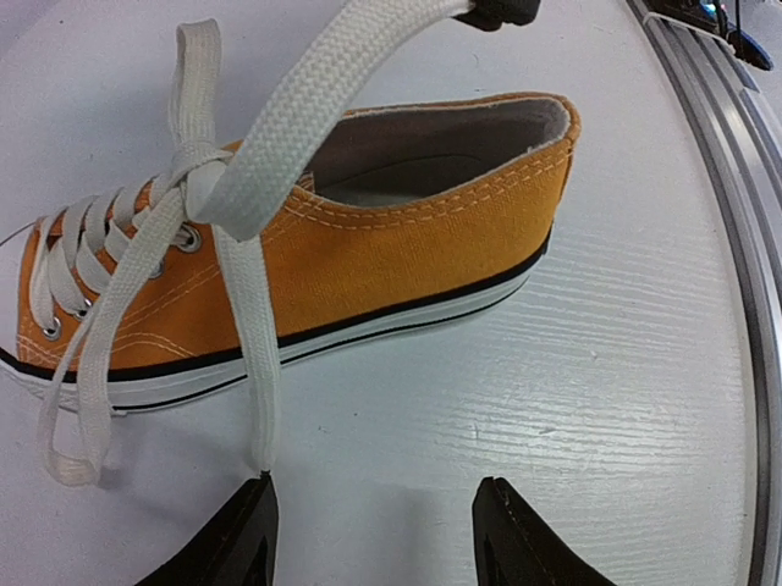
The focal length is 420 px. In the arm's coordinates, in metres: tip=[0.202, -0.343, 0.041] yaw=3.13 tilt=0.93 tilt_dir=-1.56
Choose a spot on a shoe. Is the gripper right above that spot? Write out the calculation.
Shoe: at (400, 219)
Going straight down, the gripper lands at: (385, 493)
Offset right in the picture ≈ 0.005 m
Offset up in the picture ≈ 0.072 m
Picture right, in the arm's axes = (cos(yaw), sin(yaw)) = (cos(3.13), sin(3.13)) = (-1.000, 0.012)
Picture up, in the arm's axes = (-sin(yaw), cos(yaw)) = (-0.012, -1.000)
Move = offset right × picture right + offset up × picture up = 0.005 × (-1.000, 0.012) + 0.072 × (-0.012, -1.000) = (-0.006, -0.072) m
New position = tip + move = (0.202, -0.343) + (-0.006, -0.072) = (0.196, -0.415) m
Length of the move = √((-0.006)² + (-0.072)²) = 0.072 m
Lined up (within 0.02 m)? 0.072 ≥ 0.02, so no
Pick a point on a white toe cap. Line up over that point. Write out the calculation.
White toe cap: at (17, 238)
Going straight down, the gripper lands at: (385, 493)
Offset right in the picture ≈ -0.155 m
Offset up in the picture ≈ 0.080 m
Picture right, in the arm's axes = (cos(yaw), sin(yaw)) = (cos(3.13), sin(3.13)) = (-1.000, 0.012)
Picture up, in the arm's axes = (-sin(yaw), cos(yaw)) = (-0.012, -1.000)
Move = offset right × picture right + offset up × picture up = -0.155 × (-1.000, 0.012) + 0.080 × (-0.012, -1.000) = (0.154, -0.082) m
New position = tip + move = (0.202, -0.343) + (0.154, -0.082) = (0.356, -0.425) m
Length of the move = √(0.154² + (-0.082)²) = 0.174 m
Already lined up (within 0.02 m)? 0.174 ≥ 0.02, so no
